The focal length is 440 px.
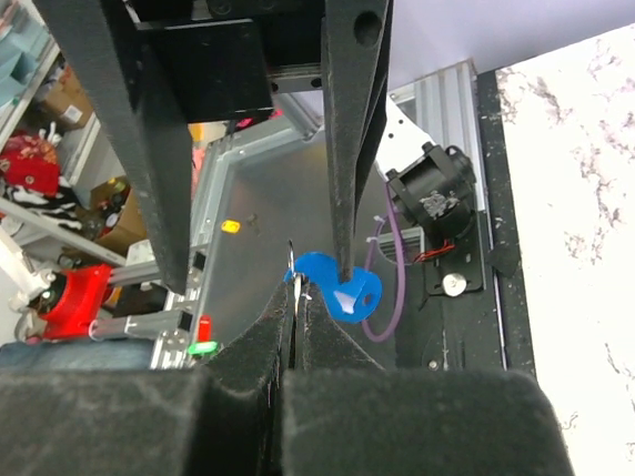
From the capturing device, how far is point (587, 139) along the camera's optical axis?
0.528 metres

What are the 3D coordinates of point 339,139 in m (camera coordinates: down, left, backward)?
(-0.030, -0.007, -0.131)

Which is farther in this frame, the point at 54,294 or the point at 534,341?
the point at 54,294

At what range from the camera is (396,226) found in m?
0.482

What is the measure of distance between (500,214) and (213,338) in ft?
1.562

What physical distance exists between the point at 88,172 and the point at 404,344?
7.494 feet

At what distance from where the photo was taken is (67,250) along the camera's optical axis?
6.666 feet

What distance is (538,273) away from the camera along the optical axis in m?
0.490

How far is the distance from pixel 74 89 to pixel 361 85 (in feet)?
7.417

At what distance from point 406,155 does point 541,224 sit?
190 mm

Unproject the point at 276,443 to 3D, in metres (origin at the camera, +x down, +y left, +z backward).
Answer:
(0.030, 0.006, -0.064)

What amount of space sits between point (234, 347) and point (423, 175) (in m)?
0.403

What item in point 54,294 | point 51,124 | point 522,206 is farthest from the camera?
point 51,124

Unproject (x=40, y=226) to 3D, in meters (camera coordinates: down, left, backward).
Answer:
(-0.045, 1.122, -1.751)

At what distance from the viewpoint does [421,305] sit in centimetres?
54.7

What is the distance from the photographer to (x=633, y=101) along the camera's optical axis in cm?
51.8

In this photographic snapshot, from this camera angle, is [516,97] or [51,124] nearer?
[516,97]

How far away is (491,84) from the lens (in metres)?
0.654

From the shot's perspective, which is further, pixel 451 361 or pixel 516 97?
pixel 516 97

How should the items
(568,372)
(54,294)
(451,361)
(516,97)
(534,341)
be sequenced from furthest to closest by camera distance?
(54,294) > (516,97) > (451,361) > (534,341) > (568,372)

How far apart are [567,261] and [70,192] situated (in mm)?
1877

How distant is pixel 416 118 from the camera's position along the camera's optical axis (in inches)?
27.46

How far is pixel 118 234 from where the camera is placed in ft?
6.517
